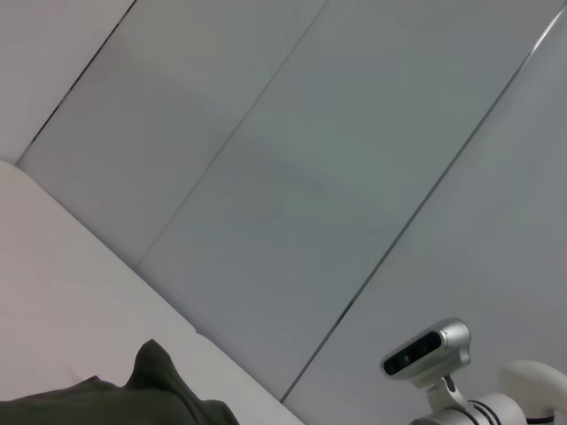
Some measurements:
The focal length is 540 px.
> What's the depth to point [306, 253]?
36.7 inches
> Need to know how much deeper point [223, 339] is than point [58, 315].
12.9 inches
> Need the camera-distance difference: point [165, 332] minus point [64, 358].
11.2 inches
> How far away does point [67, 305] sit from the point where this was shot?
26.2 inches
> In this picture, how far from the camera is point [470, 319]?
32.8 inches
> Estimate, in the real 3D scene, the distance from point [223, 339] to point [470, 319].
16.1 inches
